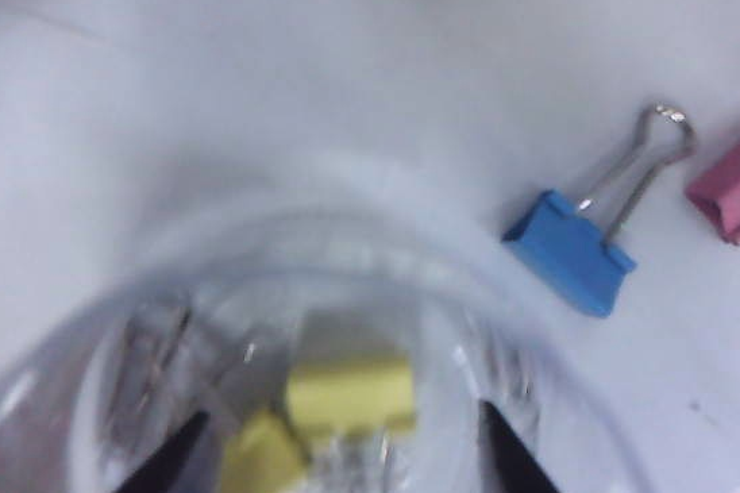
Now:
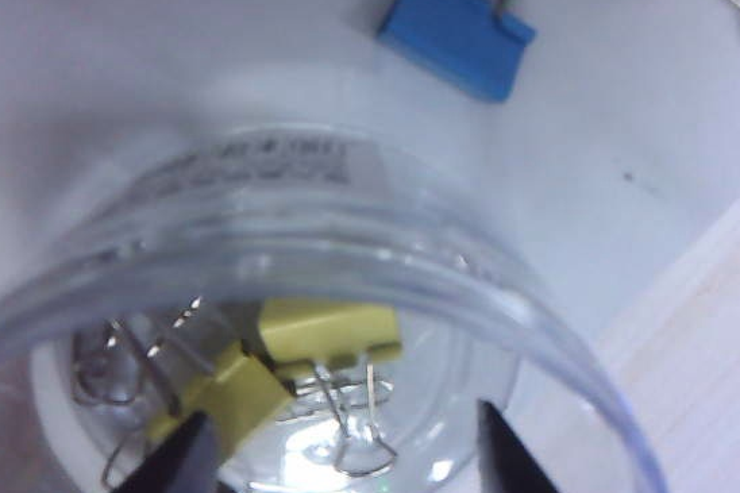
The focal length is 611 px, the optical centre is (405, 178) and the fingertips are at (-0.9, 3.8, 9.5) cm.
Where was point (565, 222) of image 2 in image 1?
[634, 436]
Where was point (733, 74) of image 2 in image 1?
out of view
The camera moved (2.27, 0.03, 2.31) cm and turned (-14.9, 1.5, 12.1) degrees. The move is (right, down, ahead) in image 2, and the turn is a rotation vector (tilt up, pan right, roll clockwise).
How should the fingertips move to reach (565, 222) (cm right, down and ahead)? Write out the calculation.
In image 1: (634, 436)
Lens distortion: small
Corrected for the turn = (634, 436) rotated by (14.9, -1.5, -12.1) degrees = (632, 216)
Parallax in x = 632 - 565 = 67 px
Pixels from centre = 632 - 405 = 227 px
Depth = (focal length * move right - pixels from centre * move ahead) / parallax = (611 * 2.27 - 227 * 2.31) / 67 = (1386.97 - 524.37) / 67 = 862.6 / 67 = 12.9 cm
Right of the camera = (x - centre x) * depth / focal length = (565 - 405) * 12.9 / 611 = 3.4 cm
Down from the camera = (y - centre y) * depth / focal length = (222 - 178) * 12.9 / 611 = 0.9 cm
From the fingertips = (right, down, depth) - fingertips = (3.4, 0.9, 12.9) - (-0.9, 3.8, 9.5) = (4.3, -2.9, 3.4) cm
Would the fingertips close on that exact spot? no
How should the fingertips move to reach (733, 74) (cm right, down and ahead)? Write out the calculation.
In image 1: out of view, so can't triangulate
Depth by eye ~ 12.7 cm
Right of the camera = (x - centre x) * depth / focal length = (733 - 405) * 12.7 / 611 = 6.8 cm
Down from the camera = (y - centre y) * depth / focal length = (74 - 178) * 12.7 / 611 = -2.2 cm
From the fingertips = (right, down, depth) - fingertips = (6.8, -2.2, 12.7) - (-0.9, 3.8, 9.5) = (7.7, -6.0, 3.2) cm
Would the fingertips close on that exact spot? no
